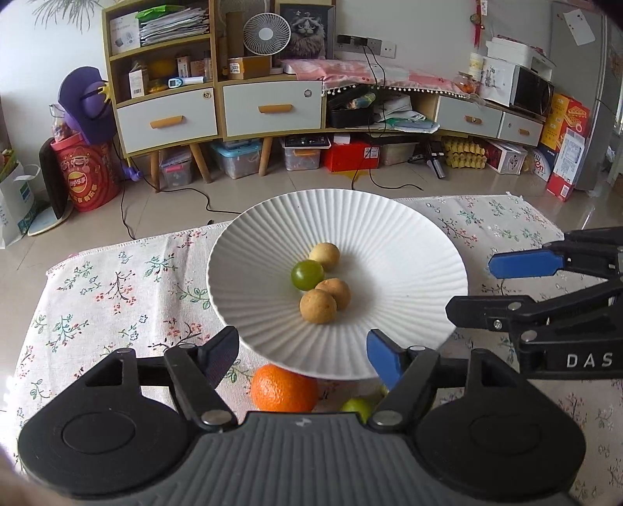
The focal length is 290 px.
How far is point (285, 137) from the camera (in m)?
1.055
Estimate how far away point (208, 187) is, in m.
1.056
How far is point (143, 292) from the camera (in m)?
0.246
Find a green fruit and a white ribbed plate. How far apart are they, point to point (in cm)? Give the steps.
Green fruit: at (308, 273), depth ≈ 23.0 cm
White ribbed plate: at (401, 267), depth ≈ 24.7 cm
Difference in the image plane ≈ 8.3 cm
Depth difference = 24.7 - 23.0 = 1.7 cm
Distance = √(difference in the image plane² + depth difference²) = √(8.3² + 1.7²) = 8.5 cm
